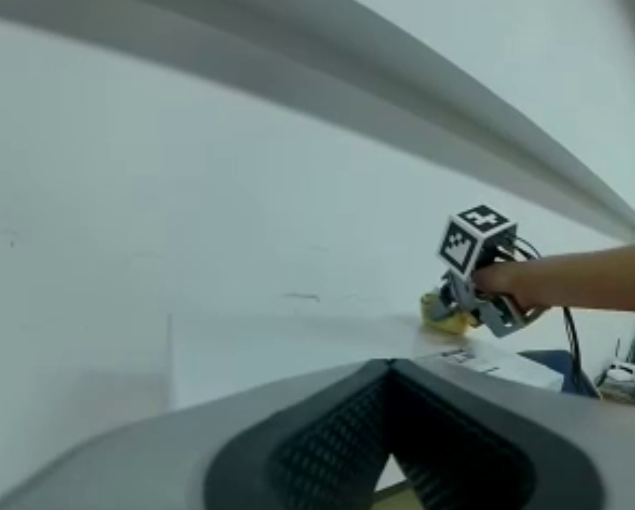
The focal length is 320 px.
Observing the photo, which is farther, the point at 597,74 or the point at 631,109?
the point at 631,109

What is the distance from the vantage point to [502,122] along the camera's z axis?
0.751m

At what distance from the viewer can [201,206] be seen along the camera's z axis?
1.765 feet

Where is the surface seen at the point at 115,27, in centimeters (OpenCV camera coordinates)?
(-34.2, -34.8, 42.0)

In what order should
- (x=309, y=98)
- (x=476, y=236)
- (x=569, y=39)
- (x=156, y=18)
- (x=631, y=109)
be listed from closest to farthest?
(x=476, y=236) → (x=156, y=18) → (x=309, y=98) → (x=569, y=39) → (x=631, y=109)

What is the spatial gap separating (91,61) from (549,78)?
1.120 meters

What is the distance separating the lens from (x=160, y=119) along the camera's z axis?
48.5cm

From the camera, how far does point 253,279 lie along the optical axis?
1.956 feet

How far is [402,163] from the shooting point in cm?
70.3

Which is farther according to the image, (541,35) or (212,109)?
(541,35)

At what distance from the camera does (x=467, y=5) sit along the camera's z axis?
533mm

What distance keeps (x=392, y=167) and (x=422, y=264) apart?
256 mm

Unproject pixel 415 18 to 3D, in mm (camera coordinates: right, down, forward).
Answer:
(167, -430, 478)

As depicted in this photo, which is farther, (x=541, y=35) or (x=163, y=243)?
(x=541, y=35)

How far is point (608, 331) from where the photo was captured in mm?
1698

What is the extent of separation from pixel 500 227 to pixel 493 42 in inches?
21.79

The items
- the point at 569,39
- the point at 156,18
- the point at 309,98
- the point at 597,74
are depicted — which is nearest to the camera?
the point at 156,18

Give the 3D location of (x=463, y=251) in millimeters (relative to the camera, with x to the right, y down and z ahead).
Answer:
(177, -1, 372)

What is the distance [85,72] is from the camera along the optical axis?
41.9 centimetres

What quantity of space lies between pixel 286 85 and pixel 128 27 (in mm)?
291

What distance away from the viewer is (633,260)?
0.232m

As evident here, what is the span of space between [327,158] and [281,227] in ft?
0.534

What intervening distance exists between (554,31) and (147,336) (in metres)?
1.345
